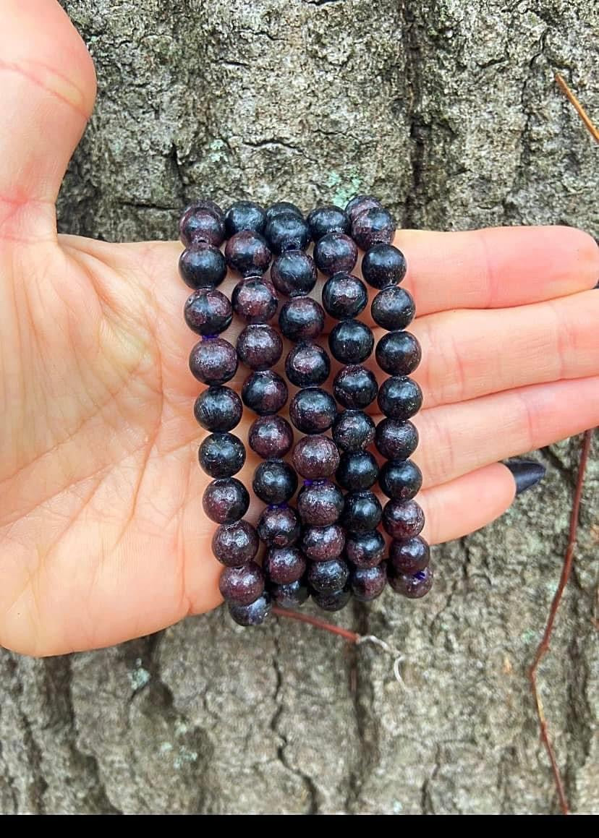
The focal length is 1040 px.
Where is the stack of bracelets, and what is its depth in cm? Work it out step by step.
Pixel: (323, 460)
Edges: (283, 202), (330, 607)
Span in pixels = sqrt((330 - 283)^2 + (607 - 202)^2) = 408 px
True span: about 7.4 cm
Distance from the camera = focal length * true span / span in pixels = 1040 * 7.4 / 408 = 18.9 cm
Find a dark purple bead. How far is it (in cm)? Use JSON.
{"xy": [235, 543], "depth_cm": 18.9}
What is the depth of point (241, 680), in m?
0.218
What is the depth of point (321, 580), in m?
0.191
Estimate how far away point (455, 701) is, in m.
0.221
